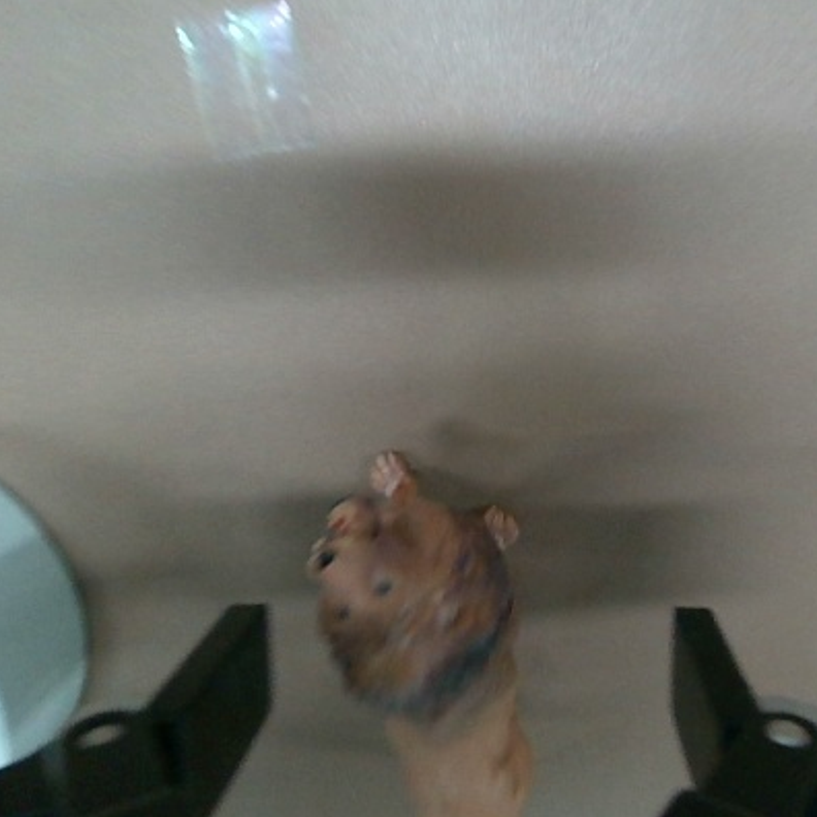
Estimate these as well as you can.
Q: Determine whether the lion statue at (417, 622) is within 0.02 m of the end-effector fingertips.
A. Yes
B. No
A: B.
